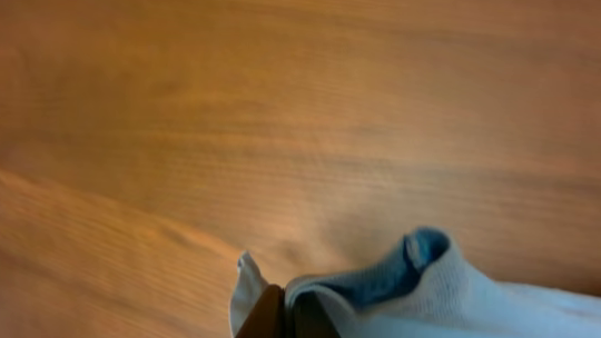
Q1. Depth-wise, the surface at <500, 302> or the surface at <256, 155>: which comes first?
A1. surface at <500, 302>

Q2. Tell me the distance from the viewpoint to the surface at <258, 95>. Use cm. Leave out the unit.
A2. 31.4

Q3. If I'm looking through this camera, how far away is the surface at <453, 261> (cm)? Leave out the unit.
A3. 26.4

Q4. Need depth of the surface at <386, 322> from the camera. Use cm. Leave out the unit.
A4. 26.4

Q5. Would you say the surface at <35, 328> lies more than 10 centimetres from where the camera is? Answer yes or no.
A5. Yes.

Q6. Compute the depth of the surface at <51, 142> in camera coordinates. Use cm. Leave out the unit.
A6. 33.5

